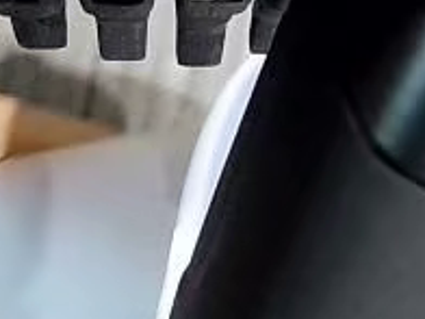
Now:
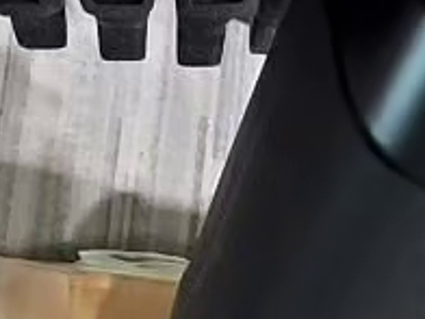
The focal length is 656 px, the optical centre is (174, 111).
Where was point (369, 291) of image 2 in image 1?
on the gripper
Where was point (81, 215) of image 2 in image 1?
out of view
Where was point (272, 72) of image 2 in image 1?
on the gripper
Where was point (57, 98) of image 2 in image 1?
out of view
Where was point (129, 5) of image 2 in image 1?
on the gripper
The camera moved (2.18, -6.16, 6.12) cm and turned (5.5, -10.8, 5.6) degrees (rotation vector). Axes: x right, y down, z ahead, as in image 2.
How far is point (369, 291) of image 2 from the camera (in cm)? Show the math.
Match in image 1: it moves with the camera, so can't triangulate
Depth by eye ≈ 6.8 cm
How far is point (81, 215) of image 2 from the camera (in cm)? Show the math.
Match in image 1: out of view, so can't triangulate
Depth by eye ≈ 64.2 cm
